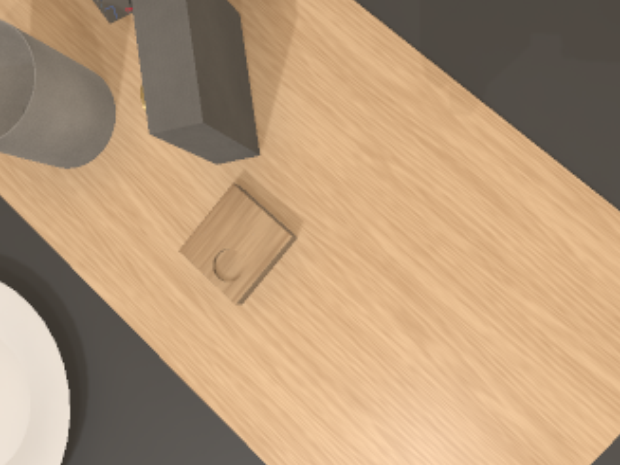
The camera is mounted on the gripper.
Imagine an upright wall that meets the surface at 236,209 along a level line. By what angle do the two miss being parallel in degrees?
90
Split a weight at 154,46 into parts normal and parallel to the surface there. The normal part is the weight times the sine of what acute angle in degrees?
90
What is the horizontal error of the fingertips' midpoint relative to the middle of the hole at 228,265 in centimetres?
16.5
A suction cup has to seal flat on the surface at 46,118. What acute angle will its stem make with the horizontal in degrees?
1
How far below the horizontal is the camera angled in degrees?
74
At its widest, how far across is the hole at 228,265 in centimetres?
2.2
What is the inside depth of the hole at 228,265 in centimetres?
0.4
